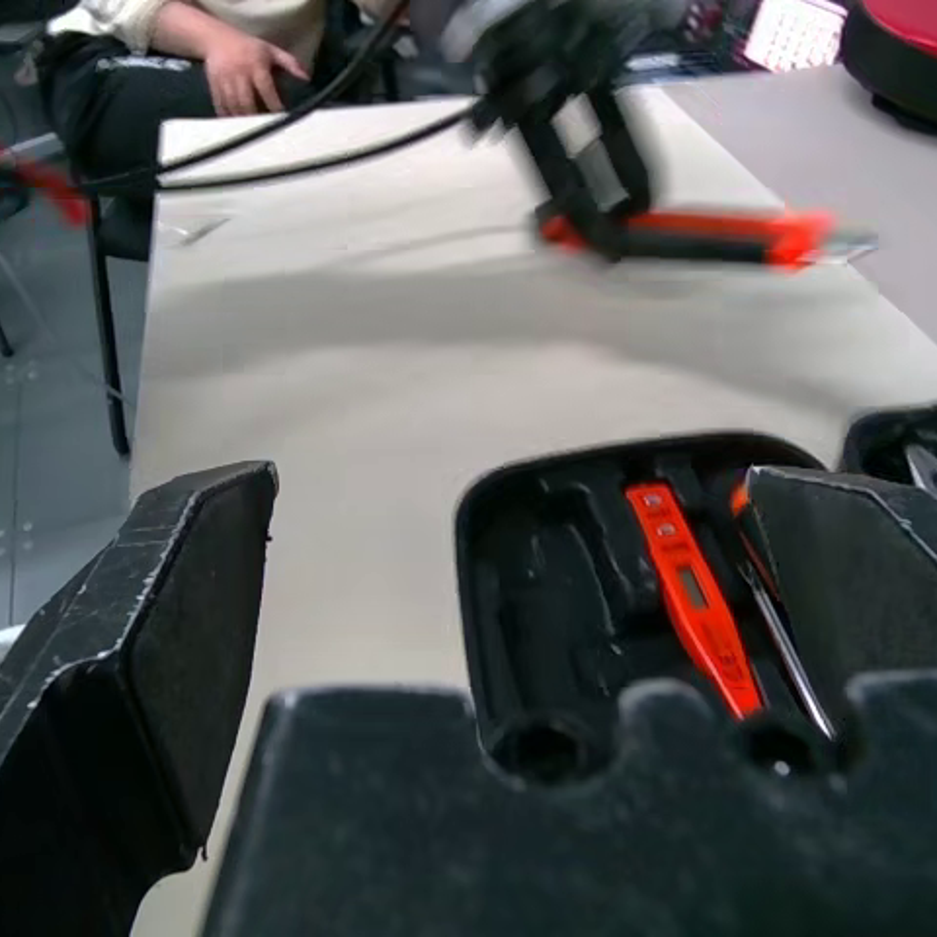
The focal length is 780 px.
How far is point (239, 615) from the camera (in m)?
0.085
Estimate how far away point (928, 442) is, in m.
0.290
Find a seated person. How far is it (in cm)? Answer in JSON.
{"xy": [219, 51], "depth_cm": 97.4}
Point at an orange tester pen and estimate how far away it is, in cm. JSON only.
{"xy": [688, 584], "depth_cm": 24.7}
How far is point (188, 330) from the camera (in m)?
0.385
